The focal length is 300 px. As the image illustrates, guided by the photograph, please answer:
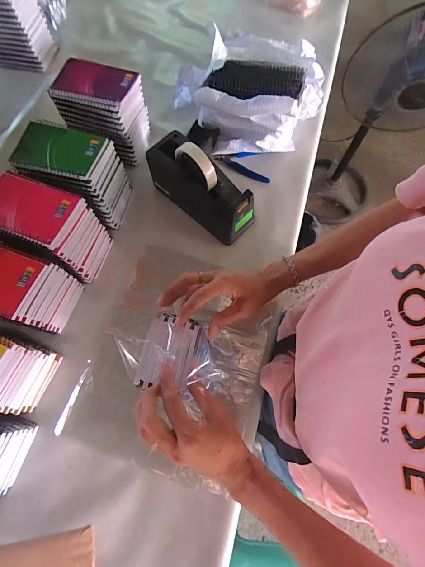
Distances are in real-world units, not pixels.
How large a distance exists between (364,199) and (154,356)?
1.421 metres

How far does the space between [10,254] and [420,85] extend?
3.356 ft

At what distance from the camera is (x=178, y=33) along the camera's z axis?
73.3 centimetres

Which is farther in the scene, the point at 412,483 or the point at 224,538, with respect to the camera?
the point at 224,538

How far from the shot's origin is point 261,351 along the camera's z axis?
1.605 ft

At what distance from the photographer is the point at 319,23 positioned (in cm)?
76.7

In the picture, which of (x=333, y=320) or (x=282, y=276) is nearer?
(x=333, y=320)

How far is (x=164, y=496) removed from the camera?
41.7cm

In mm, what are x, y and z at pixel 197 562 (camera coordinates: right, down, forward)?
(-20, 365, 395)

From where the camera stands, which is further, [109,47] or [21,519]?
[109,47]

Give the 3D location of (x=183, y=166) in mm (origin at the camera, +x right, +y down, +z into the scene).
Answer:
(-48, -193, 496)

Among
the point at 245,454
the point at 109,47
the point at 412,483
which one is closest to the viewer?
the point at 412,483

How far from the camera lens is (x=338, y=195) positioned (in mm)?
1420

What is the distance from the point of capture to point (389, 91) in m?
0.890

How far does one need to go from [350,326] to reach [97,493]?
1.325ft

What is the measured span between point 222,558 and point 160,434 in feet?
0.781

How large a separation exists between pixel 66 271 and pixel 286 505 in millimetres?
416

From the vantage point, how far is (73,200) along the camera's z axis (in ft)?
1.407

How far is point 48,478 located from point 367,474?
0.423 meters

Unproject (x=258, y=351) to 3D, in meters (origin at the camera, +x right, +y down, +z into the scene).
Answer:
(0.075, 0.110, 0.489)

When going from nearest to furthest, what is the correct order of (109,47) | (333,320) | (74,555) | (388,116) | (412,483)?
(412,483)
(333,320)
(74,555)
(109,47)
(388,116)

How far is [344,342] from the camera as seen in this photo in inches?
10.68

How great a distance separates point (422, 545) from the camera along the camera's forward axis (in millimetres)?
179
